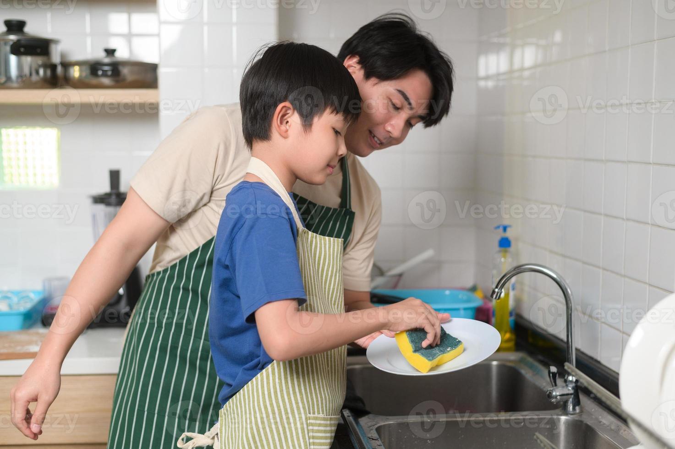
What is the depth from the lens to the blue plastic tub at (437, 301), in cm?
187.5
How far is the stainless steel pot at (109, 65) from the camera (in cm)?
187.3
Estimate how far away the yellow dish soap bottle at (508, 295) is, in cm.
172.8
